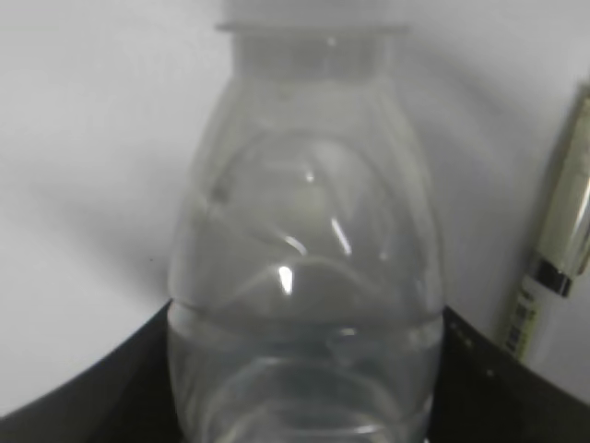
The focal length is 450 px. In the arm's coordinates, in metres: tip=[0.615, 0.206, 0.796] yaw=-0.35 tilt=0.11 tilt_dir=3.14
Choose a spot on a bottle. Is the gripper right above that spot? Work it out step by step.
Bottle: pixel (263, 217)
Where the gripper would land: (310, 303)
Offset right in the image: about -0.014 m
Offset up in the image: about 0.026 m
Image right, in the arm's axes = (cos(yaw), sin(yaw)) = (cos(-0.35), sin(-0.35)) = (0.939, -0.343)
Image up, in the arm's axes = (-sin(yaw), cos(yaw)) = (0.343, 0.939)
Move = offset right * image right + offset up * image up = -0.014 * (0.939, -0.343) + 0.026 * (0.343, 0.939) = (-0.004, 0.029) m
Target = tip + move = (0.615, 0.206) + (-0.004, 0.029) = (0.611, 0.235) m
Distance to move = sqrt((-0.004)^2 + 0.029^2) = 0.029 m
Lined up (within 0.02 m)? 0.029 >= 0.02, so no
